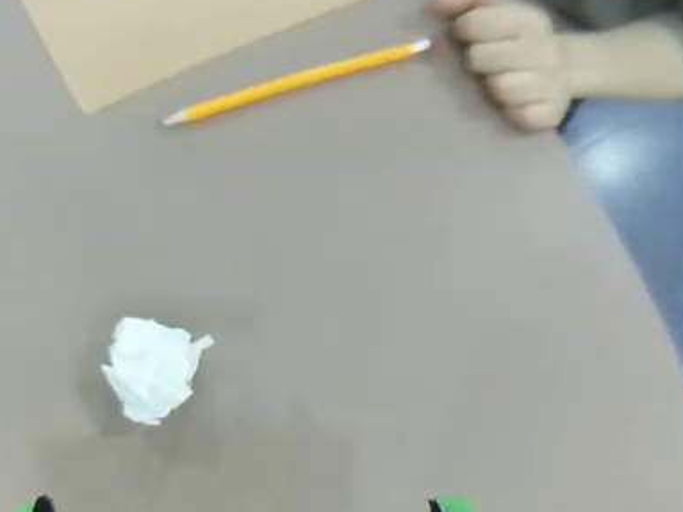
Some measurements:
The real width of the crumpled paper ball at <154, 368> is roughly 4.3 centimetres.
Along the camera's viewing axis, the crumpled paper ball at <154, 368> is 30.5 centimetres out.
